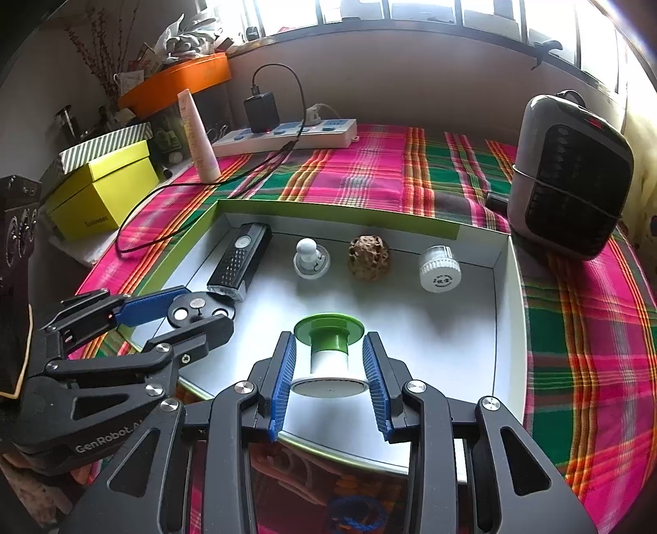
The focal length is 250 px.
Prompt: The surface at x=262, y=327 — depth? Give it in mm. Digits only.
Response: 159

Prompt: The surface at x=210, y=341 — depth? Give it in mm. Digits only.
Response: 126

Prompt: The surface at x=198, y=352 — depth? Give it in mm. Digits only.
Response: 111

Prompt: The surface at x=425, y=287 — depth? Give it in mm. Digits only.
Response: 152

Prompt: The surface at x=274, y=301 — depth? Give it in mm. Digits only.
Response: 171

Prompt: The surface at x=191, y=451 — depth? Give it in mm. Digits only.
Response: 59

